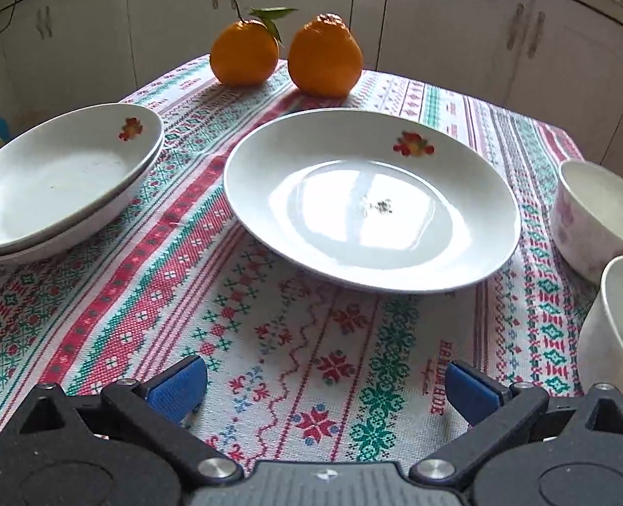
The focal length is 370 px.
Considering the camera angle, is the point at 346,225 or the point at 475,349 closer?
the point at 475,349

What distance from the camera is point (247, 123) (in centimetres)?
32.6

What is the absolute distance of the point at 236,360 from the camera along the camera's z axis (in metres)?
0.16

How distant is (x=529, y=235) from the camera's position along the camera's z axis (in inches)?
9.42

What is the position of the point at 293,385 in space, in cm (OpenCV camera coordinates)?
(-0.8, 5.7, 15.2)

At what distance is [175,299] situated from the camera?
181mm

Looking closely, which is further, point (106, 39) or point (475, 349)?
point (106, 39)

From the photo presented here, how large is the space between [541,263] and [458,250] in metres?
0.07

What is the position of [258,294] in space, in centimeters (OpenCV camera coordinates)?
(-2.7, 2.1, 18.7)

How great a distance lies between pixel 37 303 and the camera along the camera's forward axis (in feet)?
0.56

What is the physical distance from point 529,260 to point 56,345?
28.8 cm

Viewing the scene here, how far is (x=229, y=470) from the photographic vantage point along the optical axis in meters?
0.05

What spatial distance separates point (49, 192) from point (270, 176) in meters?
0.18

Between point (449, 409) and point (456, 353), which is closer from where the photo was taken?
point (449, 409)

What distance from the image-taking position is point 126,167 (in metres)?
0.25

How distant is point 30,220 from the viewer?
213 mm

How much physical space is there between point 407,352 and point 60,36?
162.4 cm

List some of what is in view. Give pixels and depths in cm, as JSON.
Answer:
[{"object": "single plate", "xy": [370, 198], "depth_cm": 24.8}]
